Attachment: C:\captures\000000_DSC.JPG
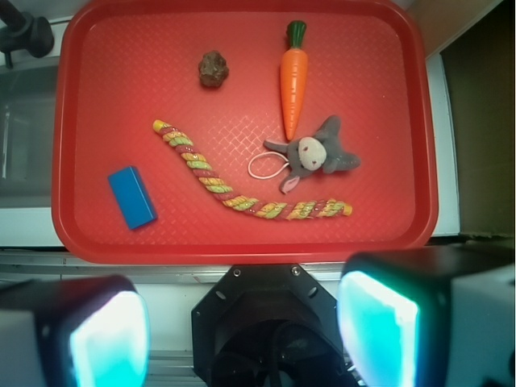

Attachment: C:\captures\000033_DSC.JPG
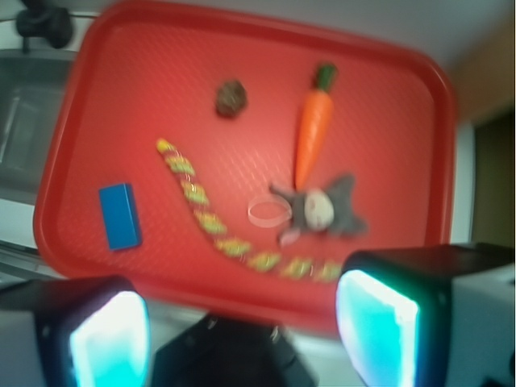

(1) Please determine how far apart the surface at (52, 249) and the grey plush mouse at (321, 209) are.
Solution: As the crow flies, the surface at (52, 249) to the grey plush mouse at (321, 209) is 27.3 cm.
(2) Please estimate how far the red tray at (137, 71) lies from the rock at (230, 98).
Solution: The distance of the red tray at (137, 71) from the rock at (230, 98) is about 11.0 cm.
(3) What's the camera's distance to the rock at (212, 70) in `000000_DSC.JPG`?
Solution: The rock at (212, 70) in `000000_DSC.JPG` lies at roughly 28.5 cm from the camera.
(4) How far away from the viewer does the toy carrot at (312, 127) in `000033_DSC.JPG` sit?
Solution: The toy carrot at (312, 127) in `000033_DSC.JPG` is at a depth of 26.7 cm.
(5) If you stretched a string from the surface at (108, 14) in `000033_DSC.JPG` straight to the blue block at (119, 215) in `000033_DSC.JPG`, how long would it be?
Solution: The blue block at (119, 215) in `000033_DSC.JPG` lies at a distance from the surface at (108, 14) in `000033_DSC.JPG` of about 22.8 cm.
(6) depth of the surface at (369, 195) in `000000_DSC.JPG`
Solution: By my estimate, the surface at (369, 195) in `000000_DSC.JPG` is 29.5 cm from the camera.
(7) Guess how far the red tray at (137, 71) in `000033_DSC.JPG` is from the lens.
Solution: From where the picture was taken, the red tray at (137, 71) in `000033_DSC.JPG` is about 28.3 cm away.
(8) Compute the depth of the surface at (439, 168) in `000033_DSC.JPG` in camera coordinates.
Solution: From the lens, the surface at (439, 168) in `000033_DSC.JPG` is about 27.2 cm away.
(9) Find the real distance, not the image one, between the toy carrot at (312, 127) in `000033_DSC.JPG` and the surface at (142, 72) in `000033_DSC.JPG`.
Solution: The segment joining the toy carrot at (312, 127) in `000033_DSC.JPG` and the surface at (142, 72) in `000033_DSC.JPG` has a length of 19.2 cm.
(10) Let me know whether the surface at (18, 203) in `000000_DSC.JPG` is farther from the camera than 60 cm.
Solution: No.
